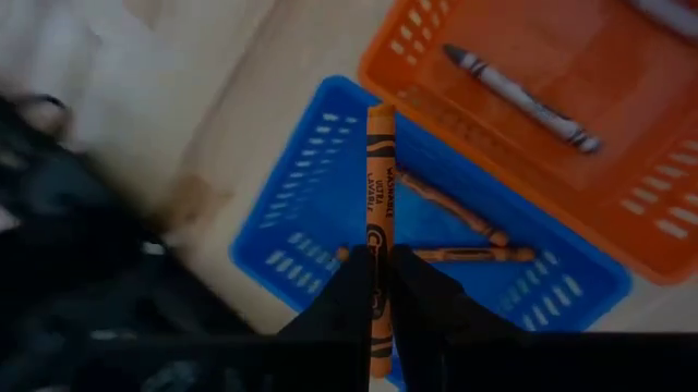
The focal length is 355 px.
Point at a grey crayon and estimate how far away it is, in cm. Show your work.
Position in the image: (524, 98)
Edges: (444, 46), (597, 150)
Size in pixels = sqrt((597 - 444)^2 + (150 - 46)^2) = 185 px
True size ≈ 9.5 cm
Distance = focal length * true size / size in pixels = 355 * 9.5 / 185 = 18.2 cm
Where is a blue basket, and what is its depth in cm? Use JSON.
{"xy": [317, 207], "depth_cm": 23.8}
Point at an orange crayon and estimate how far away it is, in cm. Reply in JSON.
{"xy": [380, 196], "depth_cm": 10.2}
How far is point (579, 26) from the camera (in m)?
0.17
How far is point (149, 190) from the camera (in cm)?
27.3
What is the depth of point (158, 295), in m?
0.28
